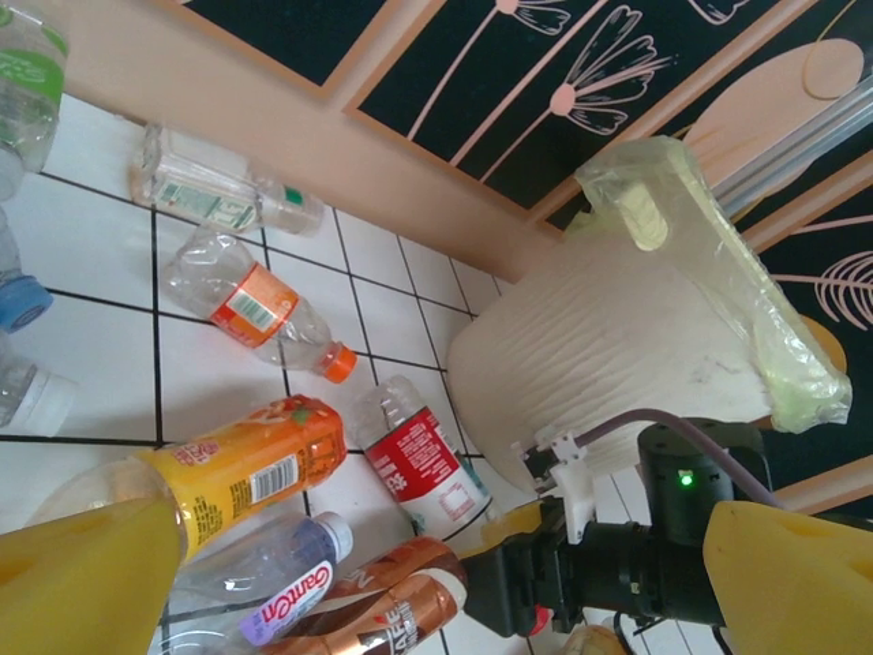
If this photo were printed on thin paper, held up to a light and viewed from the back, on which side would the bin at x=614, y=343 be: right or left?
=> left
Looking through the wrist camera, on which side of the gripper would you not find the orange bottle at x=247, y=466: right or left?
=> right
Is it wrong to say that the orange bottle at x=247, y=466 sits right of the red-labelled plastic bottle at x=424, y=466 from the camera's point of view?
=> yes
